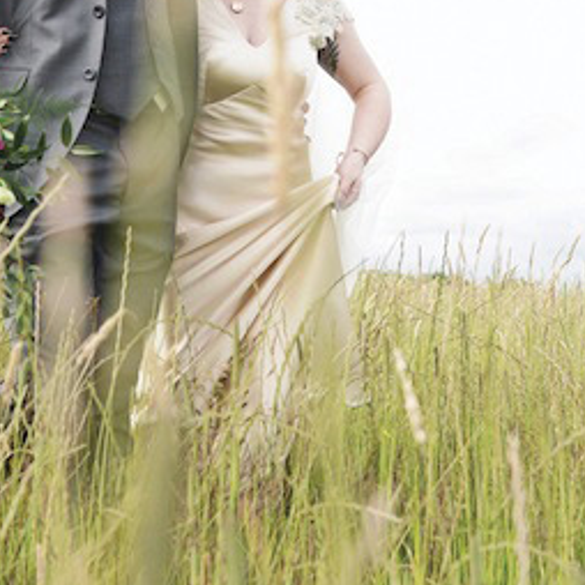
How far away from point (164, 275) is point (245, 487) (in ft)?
3.20

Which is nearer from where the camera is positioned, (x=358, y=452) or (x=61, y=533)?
(x=61, y=533)

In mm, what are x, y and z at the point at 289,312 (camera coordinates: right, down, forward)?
(-11, 53, 3709)

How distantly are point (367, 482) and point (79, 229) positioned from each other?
0.93 m

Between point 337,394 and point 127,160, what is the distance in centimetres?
229

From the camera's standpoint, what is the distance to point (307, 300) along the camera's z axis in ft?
12.2

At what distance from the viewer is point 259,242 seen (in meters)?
3.68

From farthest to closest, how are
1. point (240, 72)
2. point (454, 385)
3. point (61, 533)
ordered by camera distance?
point (240, 72) → point (454, 385) → point (61, 533)

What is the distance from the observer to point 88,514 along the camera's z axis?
257 centimetres

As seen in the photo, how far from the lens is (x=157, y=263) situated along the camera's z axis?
3442mm

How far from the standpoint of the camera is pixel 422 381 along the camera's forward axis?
3.64m

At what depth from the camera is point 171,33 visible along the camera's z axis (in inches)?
138

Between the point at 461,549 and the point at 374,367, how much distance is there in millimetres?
1592

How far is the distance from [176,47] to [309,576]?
1825mm

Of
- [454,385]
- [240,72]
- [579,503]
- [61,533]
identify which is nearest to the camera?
[61,533]

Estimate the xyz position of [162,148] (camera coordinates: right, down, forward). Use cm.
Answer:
(-34, -38, 342)

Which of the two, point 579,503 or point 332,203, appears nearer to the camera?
point 579,503

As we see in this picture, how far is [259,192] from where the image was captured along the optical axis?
3807 mm

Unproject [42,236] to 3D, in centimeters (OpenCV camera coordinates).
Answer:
(-59, -13, 308)

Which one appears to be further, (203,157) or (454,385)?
(203,157)

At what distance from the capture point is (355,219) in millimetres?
4101

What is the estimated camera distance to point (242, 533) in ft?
7.53

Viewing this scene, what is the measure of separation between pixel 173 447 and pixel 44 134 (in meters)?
2.38
